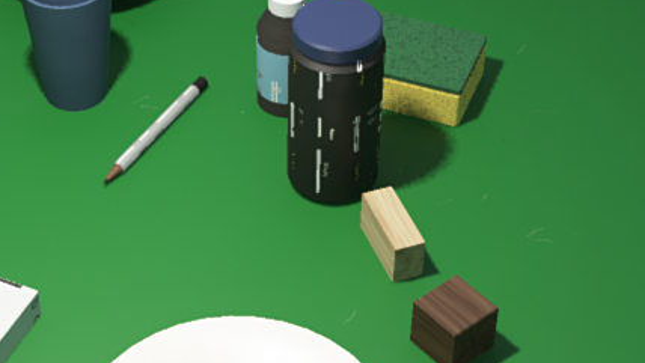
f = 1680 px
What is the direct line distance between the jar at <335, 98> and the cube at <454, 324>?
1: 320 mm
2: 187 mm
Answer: 2
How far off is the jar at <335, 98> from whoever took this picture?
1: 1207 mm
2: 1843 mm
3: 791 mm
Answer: 1
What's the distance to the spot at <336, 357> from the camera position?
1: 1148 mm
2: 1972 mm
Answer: 1
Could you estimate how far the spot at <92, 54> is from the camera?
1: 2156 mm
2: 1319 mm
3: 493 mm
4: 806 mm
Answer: 2
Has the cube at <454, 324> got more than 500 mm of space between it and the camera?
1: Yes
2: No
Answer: 1
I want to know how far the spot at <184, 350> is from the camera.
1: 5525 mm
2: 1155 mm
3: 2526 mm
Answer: 2
